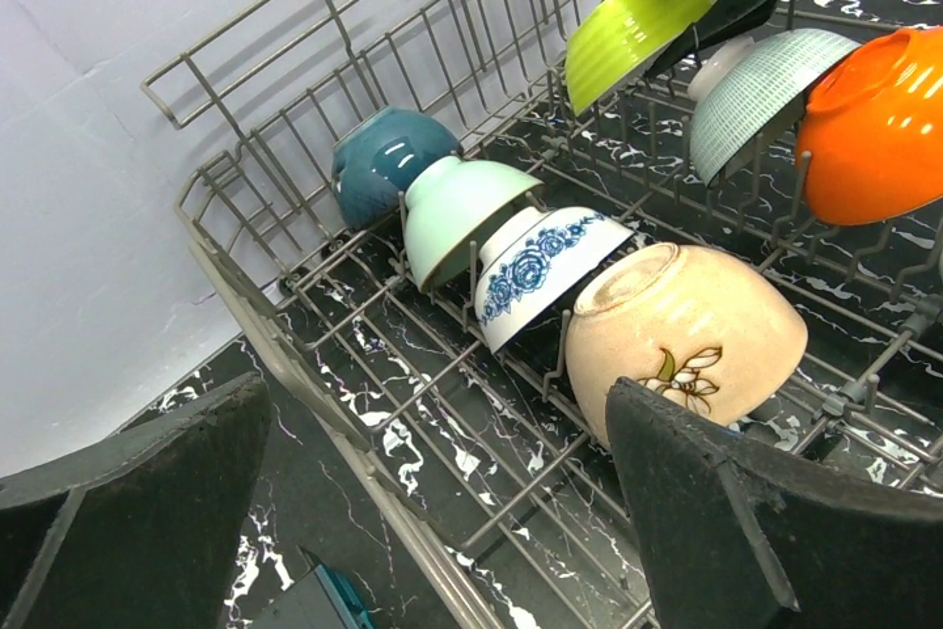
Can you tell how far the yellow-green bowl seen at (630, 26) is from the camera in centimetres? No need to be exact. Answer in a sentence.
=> The yellow-green bowl seen at (630, 26) has a depth from the camera of 35 centimeters.
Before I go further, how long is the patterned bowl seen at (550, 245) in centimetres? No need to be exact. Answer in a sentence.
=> The estimate for the length of the patterned bowl seen at (550, 245) is 9 centimeters.
